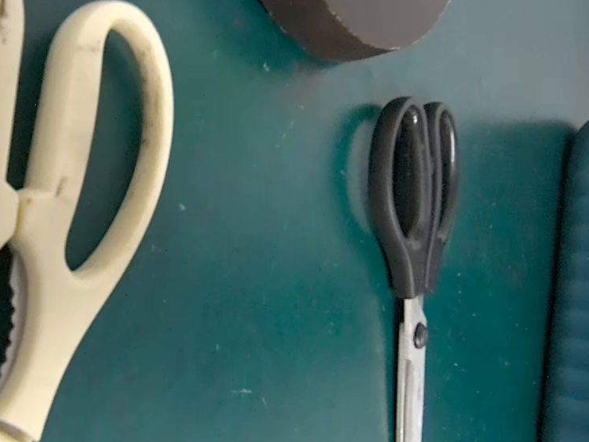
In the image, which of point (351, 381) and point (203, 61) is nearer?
point (203, 61)

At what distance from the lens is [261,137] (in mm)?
176

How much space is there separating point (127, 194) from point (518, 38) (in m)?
0.269

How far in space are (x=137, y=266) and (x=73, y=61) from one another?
2.08 inches

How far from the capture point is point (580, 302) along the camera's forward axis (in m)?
0.358

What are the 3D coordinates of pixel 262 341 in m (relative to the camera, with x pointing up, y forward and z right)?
(-0.036, 0.176, -0.011)

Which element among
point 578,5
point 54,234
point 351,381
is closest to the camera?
point 54,234

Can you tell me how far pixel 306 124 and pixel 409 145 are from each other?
0.178 feet

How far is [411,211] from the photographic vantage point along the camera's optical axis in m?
0.234

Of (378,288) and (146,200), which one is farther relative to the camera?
(378,288)

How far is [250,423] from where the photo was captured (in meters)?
0.172

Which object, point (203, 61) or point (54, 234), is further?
point (203, 61)

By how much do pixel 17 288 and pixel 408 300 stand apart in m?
0.168

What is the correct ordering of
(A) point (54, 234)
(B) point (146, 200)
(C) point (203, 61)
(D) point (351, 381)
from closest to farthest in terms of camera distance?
1. (A) point (54, 234)
2. (B) point (146, 200)
3. (C) point (203, 61)
4. (D) point (351, 381)

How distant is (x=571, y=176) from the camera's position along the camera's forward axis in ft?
1.269

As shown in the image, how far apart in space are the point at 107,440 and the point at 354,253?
0.389 ft

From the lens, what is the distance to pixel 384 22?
192mm

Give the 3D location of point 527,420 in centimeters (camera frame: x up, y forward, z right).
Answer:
(-10.4, 35.2, 11.8)

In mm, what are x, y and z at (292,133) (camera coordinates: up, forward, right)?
(27, 188, -3)

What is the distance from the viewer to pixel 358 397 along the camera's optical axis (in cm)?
22.1

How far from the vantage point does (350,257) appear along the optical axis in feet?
0.708

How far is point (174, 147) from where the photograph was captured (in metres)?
0.147

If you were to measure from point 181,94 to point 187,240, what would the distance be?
0.038 metres
